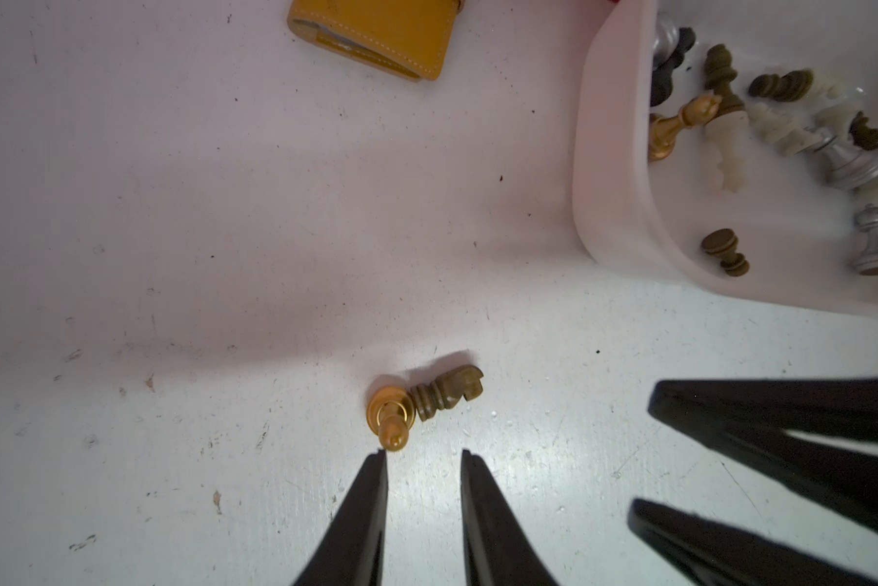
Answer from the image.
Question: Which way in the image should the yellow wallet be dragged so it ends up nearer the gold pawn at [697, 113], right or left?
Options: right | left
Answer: right

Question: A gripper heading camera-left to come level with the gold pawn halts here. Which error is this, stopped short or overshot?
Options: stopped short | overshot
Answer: overshot

